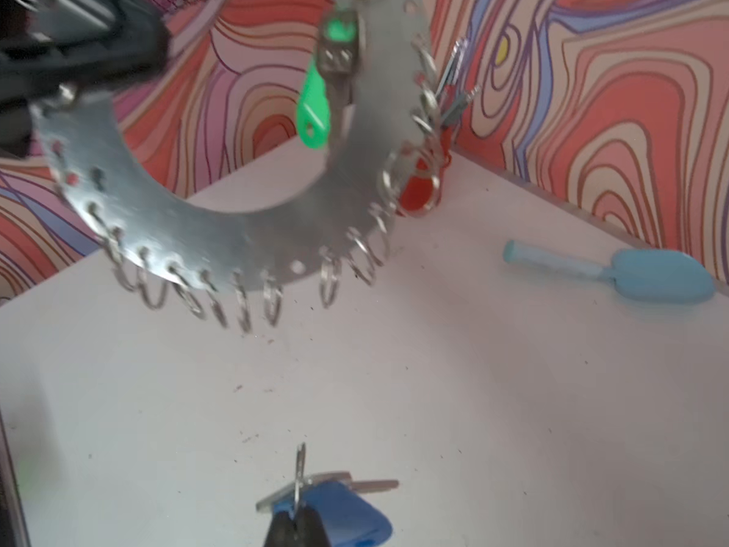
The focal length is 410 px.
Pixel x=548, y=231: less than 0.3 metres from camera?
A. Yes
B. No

B. No

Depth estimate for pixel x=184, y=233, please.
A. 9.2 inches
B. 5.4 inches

B. 5.4 inches

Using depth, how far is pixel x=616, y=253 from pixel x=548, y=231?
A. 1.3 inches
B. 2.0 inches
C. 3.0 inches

C. 3.0 inches

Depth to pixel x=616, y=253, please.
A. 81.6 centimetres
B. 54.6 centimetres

B. 54.6 centimetres

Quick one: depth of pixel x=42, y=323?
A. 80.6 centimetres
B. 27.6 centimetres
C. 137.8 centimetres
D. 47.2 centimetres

D. 47.2 centimetres

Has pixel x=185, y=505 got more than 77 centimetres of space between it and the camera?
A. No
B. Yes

A. No

